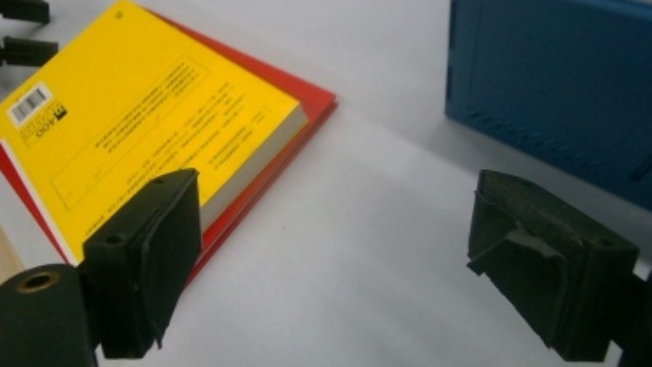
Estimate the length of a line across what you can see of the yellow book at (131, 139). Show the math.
Real size ≈ 14.5 cm
Endpoints: (44, 218), (224, 58)
Size in the image = √((224 − 44)² + (218 − 58)²) = 241 px
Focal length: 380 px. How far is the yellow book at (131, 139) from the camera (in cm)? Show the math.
Depth = focal length × real size / size in the image = 380 × 14.5 / 241 = 22.9 cm
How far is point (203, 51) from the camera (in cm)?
25.0
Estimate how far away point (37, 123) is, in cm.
26.9
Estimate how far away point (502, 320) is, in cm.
15.6
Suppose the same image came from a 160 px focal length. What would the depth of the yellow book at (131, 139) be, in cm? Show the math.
Depth = focal length × real size / size in the image = 160 × 14.5 / 241 = 9.6 cm
